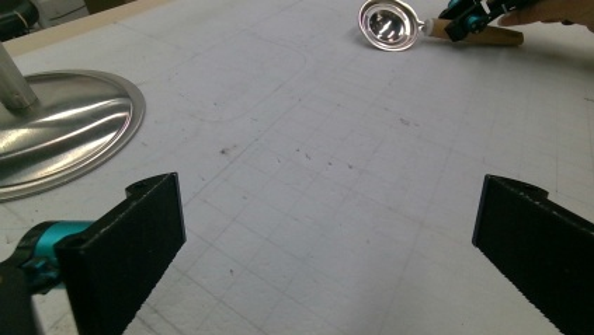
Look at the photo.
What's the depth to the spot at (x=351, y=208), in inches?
7.3
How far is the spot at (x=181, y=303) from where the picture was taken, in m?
0.137
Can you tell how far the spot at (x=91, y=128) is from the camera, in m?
0.212
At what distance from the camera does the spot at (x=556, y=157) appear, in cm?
23.3
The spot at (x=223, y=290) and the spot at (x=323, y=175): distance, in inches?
3.7
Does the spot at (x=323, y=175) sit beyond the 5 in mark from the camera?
yes
